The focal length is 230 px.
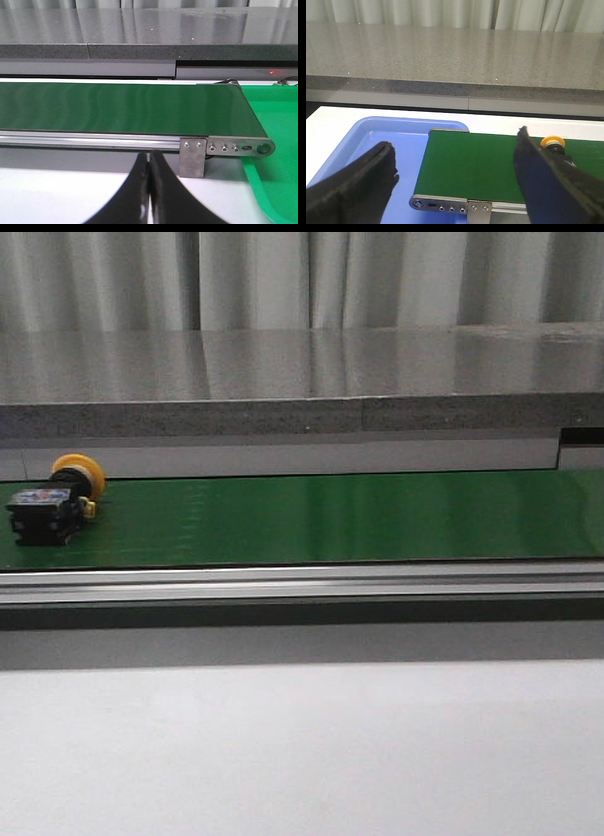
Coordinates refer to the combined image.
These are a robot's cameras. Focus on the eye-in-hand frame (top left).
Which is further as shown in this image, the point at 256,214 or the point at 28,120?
the point at 28,120

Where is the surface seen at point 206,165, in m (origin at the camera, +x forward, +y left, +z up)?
(0.342, -0.087, -0.088)

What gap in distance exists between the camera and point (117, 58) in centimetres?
57.7

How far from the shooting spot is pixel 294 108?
0.466m

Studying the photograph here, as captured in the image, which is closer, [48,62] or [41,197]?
[41,197]

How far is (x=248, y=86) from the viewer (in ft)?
1.612

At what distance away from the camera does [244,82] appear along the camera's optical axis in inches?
22.77

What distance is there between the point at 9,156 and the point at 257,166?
0.380 m

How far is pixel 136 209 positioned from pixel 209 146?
9.37 inches

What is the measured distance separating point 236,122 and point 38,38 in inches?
22.04

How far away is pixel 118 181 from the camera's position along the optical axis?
0.322 m

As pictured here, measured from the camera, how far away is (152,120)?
32.2 cm

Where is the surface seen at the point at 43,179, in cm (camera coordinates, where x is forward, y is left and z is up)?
(32.6, 14.7, -10.2)

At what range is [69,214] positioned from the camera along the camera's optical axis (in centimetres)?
27.8

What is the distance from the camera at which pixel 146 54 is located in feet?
1.857

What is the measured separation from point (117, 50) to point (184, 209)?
534 millimetres
